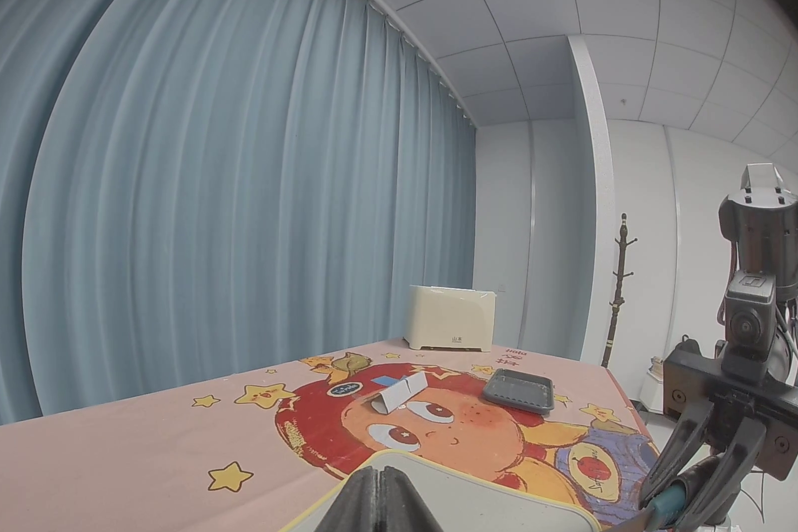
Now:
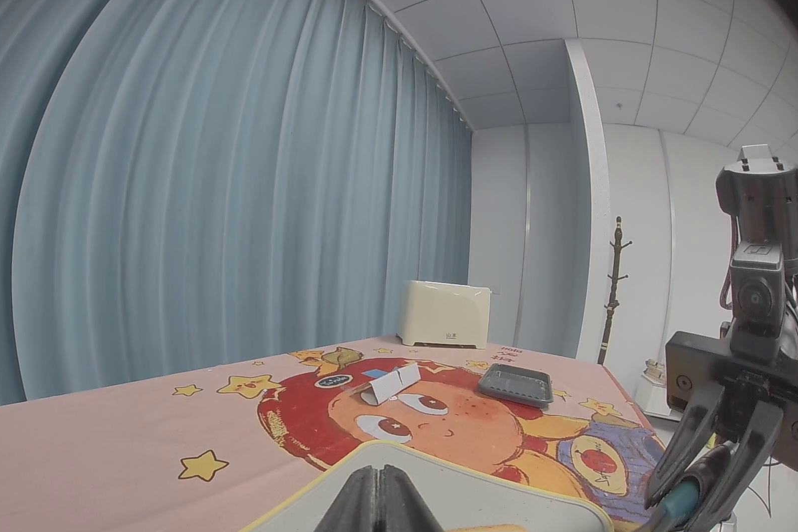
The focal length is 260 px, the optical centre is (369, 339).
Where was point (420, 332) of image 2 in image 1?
[426, 336]
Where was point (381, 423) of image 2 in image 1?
[391, 432]
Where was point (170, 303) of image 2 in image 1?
[181, 308]
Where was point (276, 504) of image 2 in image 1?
[300, 511]
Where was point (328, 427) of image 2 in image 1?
[342, 436]
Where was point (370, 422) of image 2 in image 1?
[381, 431]
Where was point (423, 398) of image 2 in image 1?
[430, 405]
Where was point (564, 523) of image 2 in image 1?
[557, 527]
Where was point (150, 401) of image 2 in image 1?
[171, 413]
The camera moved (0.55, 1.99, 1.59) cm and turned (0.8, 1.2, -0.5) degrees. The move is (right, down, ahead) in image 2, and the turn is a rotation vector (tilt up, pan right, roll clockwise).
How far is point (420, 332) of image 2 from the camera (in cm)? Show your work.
Match in image 1: (426, 336)
Lens distortion: small
Corrected for the turn = (426, 336) rotated by (-0.8, -1.2, 0.5) degrees = (420, 340)
Shift in y = 340 - 332 = 8 px, too small to triangulate
Depth ~ 62.5 cm
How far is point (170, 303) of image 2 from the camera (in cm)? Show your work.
Match in image 1: (181, 308)
Lens distortion: too large to triangulate
Depth ~ 67.6 cm
